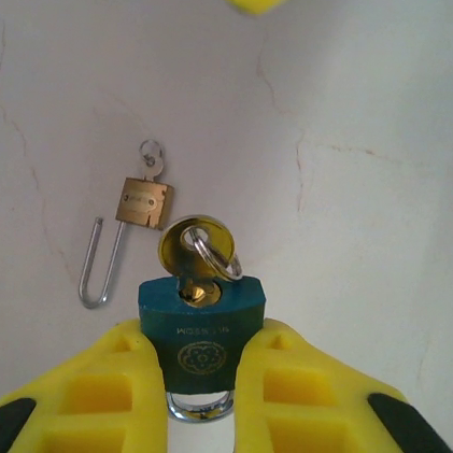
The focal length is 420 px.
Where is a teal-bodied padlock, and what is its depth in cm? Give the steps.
Position in the image: (200, 313)
Edge pixels: (147, 337), (263, 296)
Size in pixels = √((263 - 147)² + (337 - 296)²) = 123 px
Actual size ≈ 2.5 cm
Distance from the camera = focal length × actual size / size in pixels = 420 × 2.5 / 123 = 8.5 cm
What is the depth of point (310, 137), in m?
0.219
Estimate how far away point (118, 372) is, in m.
0.072
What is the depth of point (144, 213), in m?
0.234
